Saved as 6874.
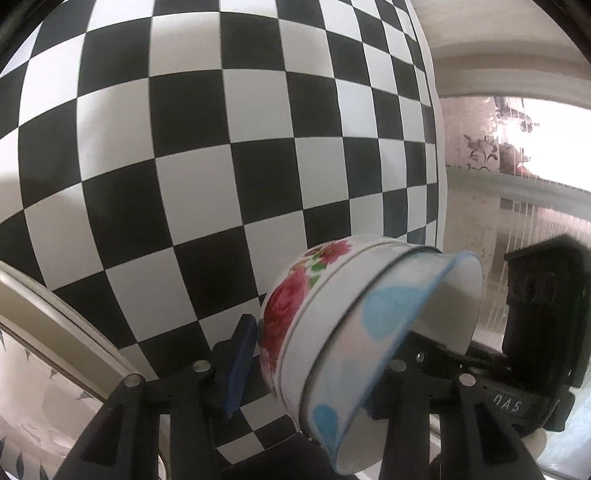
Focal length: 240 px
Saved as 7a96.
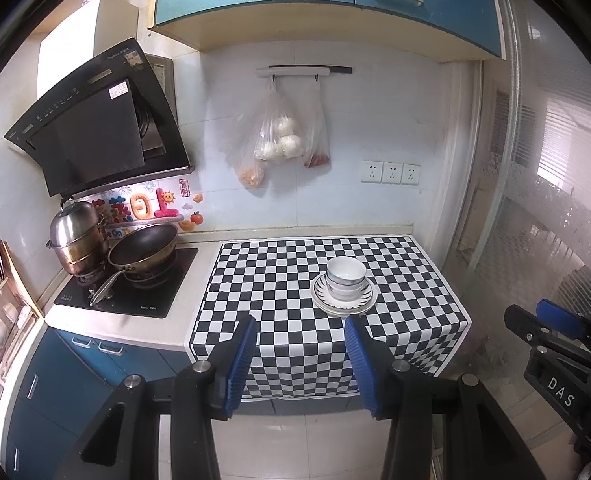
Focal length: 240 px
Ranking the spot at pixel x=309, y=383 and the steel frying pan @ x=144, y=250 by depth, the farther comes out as the steel frying pan @ x=144, y=250.
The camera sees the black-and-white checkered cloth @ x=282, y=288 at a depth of 29.5 inches.
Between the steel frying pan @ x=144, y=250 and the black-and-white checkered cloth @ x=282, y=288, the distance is 22.2 inches.
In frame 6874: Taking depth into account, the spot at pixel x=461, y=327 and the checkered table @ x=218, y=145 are 7.2 inches apart.
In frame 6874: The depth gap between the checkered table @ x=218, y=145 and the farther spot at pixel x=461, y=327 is 1.2 inches.
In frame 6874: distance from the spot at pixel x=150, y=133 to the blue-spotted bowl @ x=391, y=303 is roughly 4.6 inches
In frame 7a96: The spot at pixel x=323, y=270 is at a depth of 32.4 inches.
